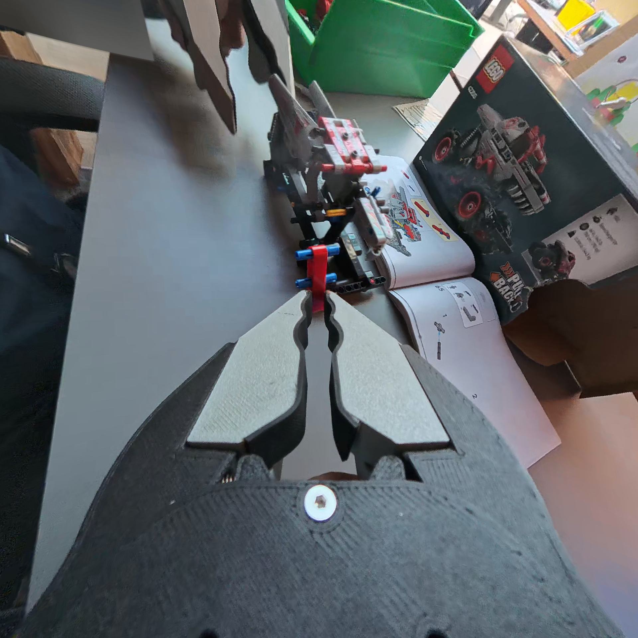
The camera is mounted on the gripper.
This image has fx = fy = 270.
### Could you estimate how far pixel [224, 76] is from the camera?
About 22.2 centimetres.

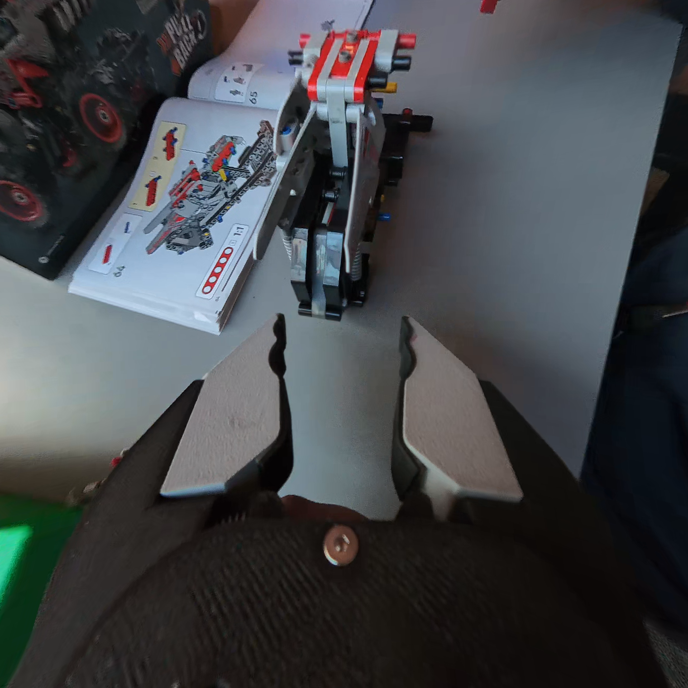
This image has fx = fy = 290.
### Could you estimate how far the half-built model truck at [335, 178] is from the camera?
About 15.1 centimetres.

